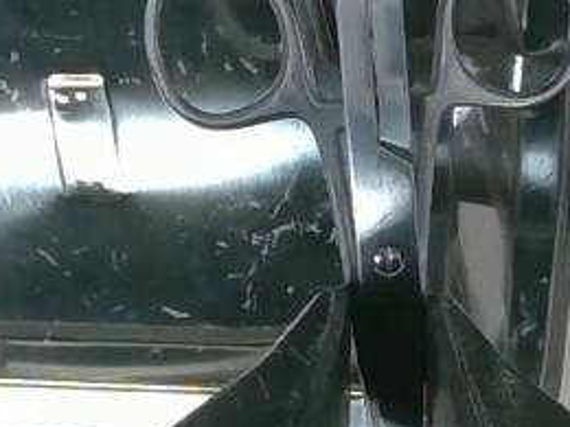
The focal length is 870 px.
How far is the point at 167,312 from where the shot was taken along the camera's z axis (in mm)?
185

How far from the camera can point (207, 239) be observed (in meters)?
0.18

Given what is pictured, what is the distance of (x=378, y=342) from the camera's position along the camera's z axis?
142 millimetres

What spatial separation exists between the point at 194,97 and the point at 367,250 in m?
0.04

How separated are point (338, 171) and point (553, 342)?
59mm

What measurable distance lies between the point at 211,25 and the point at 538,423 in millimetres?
95

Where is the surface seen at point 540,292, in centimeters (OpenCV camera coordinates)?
(4.9, 1.5, 16.0)

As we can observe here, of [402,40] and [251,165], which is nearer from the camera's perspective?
[402,40]

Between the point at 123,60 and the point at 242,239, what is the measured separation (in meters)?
0.04

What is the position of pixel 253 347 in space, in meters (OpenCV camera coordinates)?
(-0.006, 0.028, 0.184)

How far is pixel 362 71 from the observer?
13.4 centimetres

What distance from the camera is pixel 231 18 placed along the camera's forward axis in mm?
152

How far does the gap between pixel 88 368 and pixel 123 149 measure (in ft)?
0.16

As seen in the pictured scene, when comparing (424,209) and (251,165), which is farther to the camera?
(251,165)

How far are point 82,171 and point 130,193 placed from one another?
0.01 metres

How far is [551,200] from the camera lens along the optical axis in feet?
0.50

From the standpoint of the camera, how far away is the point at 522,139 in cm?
14.8

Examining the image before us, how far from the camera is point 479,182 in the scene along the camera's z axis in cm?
15.2

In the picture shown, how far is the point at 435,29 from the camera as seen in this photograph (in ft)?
0.46

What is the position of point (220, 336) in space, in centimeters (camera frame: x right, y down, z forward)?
(-1.3, 2.6, 18.4)

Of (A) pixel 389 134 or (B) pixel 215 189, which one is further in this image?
(B) pixel 215 189
